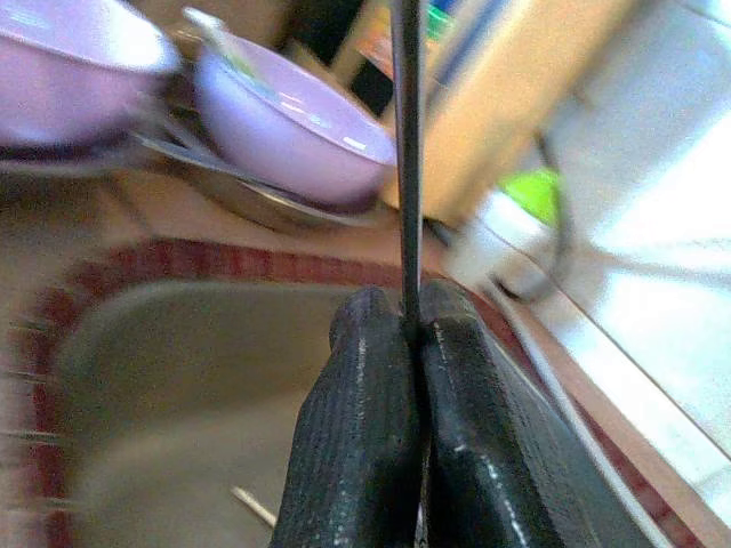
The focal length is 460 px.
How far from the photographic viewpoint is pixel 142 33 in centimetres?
22.3

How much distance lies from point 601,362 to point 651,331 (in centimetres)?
4.9

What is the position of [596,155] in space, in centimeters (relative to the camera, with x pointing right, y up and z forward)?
(21.6, 10.5, 42.4)

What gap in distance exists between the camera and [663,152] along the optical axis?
1.284ft

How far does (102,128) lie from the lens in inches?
7.44

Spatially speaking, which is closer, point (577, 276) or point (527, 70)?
point (527, 70)

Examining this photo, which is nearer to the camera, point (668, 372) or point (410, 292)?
point (410, 292)

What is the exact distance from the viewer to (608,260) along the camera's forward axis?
411 mm

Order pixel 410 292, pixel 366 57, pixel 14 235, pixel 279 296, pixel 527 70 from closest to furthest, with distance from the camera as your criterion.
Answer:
pixel 410 292 → pixel 14 235 → pixel 279 296 → pixel 527 70 → pixel 366 57

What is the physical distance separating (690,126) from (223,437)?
446 mm

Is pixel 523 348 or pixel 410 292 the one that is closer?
pixel 410 292

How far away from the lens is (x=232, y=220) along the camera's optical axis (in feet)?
0.86

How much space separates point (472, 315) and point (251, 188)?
0.643ft

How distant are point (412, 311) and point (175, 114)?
25.5 centimetres

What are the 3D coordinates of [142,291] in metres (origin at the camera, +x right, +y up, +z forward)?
(-0.099, -0.010, 0.203)

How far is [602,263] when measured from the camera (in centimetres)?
41.4

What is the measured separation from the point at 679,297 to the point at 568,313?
0.291 feet

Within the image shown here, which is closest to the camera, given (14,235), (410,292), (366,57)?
(410,292)

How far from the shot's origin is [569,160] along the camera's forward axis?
43.9cm

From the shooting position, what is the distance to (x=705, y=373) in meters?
0.36

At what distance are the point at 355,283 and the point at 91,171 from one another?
180 millimetres

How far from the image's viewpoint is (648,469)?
0.34 meters

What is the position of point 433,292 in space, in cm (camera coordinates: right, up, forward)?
(1.3, -0.4, 8.3)
